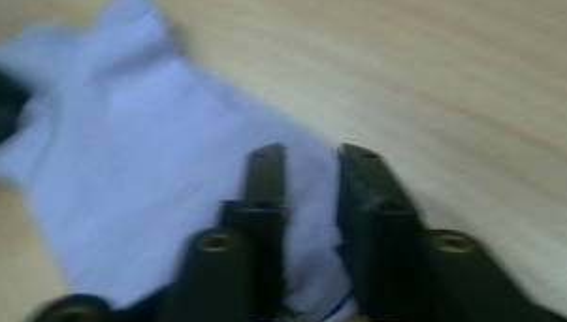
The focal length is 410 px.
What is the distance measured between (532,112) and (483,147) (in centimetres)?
2.3

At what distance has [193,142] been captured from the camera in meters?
0.16

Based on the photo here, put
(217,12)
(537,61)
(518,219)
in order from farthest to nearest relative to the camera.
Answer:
(217,12), (537,61), (518,219)

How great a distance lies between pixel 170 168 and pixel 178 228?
0.03 metres

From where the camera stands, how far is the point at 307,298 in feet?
0.35

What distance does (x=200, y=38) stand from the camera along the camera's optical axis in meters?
0.18

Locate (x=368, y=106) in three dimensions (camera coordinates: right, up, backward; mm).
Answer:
(32, 21, -157)

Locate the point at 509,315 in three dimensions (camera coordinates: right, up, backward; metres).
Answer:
(0.030, -0.021, -0.055)

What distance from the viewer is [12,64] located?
17.7 centimetres

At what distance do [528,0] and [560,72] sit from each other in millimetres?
35

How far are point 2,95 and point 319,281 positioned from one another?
0.15 meters

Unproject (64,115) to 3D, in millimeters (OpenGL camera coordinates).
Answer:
(-92, 19, -168)

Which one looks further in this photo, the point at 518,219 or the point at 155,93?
the point at 155,93

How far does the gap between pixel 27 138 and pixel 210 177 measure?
0.08 m

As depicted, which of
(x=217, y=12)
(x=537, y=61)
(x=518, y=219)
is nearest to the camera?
(x=518, y=219)

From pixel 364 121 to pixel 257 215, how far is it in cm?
9.0

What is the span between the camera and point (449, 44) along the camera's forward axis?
16.4cm

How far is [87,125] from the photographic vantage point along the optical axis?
0.545 ft

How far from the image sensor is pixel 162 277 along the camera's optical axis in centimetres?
12.6

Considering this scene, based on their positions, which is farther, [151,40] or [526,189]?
[151,40]

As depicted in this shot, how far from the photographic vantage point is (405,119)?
0.502 ft

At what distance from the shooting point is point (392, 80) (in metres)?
0.16

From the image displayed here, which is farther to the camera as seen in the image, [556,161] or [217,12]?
[217,12]
